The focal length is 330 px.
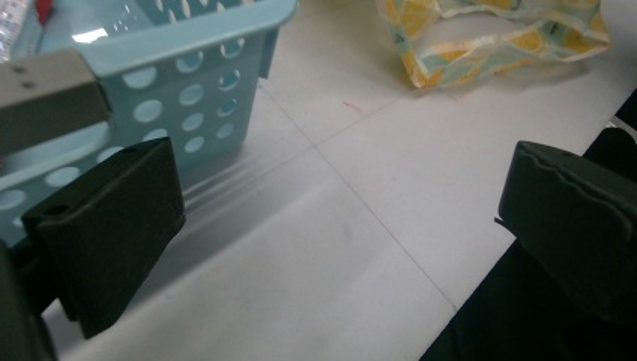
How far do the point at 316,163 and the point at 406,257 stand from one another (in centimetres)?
6.7

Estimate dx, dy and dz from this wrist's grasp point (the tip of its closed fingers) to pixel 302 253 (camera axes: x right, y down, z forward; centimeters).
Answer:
(-1.2, 3.8, 4.2)

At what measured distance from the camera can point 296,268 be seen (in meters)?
0.146

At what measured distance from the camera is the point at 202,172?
157 mm

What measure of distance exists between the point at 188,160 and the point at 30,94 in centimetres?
8.3

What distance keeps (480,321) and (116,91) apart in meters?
0.172

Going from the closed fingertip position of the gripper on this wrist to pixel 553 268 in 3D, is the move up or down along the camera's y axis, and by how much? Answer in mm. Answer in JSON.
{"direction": "down", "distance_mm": 24}

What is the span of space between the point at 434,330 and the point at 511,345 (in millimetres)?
38

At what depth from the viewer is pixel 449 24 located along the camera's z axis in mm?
279

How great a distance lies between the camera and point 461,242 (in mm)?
174

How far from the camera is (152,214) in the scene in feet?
0.243

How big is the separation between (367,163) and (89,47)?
5.48 inches

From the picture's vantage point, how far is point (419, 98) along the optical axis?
0.224m

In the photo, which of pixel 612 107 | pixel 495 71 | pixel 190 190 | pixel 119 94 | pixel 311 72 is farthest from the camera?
pixel 612 107

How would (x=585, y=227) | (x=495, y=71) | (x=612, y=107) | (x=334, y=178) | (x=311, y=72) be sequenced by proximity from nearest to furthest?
(x=585, y=227) → (x=334, y=178) → (x=311, y=72) → (x=495, y=71) → (x=612, y=107)

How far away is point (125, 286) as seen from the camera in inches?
2.59

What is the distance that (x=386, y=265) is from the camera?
15.7 centimetres

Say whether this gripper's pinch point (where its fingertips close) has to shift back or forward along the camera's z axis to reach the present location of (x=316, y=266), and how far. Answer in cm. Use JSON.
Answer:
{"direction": "forward", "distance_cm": 4.0}

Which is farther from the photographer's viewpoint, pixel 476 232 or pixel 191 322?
pixel 476 232

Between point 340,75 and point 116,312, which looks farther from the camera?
point 340,75

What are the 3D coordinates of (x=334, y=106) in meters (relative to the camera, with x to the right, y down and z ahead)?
(0.010, -0.046, 0.201)

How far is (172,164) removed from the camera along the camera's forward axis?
0.080 m

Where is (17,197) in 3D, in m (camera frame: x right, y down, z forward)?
(-0.091, 0.005, 0.098)

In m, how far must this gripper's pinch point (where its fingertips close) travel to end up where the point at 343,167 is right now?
0.072

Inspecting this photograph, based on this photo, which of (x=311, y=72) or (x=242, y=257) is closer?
(x=242, y=257)

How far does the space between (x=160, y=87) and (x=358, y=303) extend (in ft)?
0.377

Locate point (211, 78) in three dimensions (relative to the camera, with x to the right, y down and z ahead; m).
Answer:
(-0.037, -0.035, 0.111)
